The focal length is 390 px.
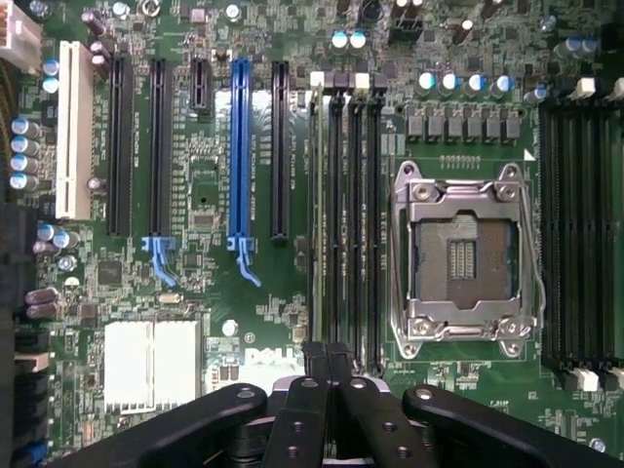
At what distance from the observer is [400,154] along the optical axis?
0.668 feet

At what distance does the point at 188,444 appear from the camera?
3.36 inches

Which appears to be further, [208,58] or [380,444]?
[208,58]

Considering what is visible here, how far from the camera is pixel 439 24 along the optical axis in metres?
0.207

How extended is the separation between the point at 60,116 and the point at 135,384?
0.136 metres

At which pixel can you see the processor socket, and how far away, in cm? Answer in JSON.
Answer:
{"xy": [462, 258], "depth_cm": 20.1}

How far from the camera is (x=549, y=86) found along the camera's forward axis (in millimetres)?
208

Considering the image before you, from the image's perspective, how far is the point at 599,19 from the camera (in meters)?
0.211

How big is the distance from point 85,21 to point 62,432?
0.680ft

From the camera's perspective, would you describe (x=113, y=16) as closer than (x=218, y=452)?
No

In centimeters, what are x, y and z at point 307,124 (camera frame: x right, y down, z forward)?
(-0.2, -6.0, 20.2)

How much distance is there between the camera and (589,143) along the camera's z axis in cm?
20.5

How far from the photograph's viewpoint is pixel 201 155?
20.0cm

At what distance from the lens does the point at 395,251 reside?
0.200 meters

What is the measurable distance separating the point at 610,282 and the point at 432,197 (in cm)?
10.7

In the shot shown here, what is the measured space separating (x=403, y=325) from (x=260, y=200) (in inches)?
3.87

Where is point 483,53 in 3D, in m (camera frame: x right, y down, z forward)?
(0.094, -0.101, 0.207)

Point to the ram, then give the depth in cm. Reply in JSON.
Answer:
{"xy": [317, 194], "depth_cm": 20.1}
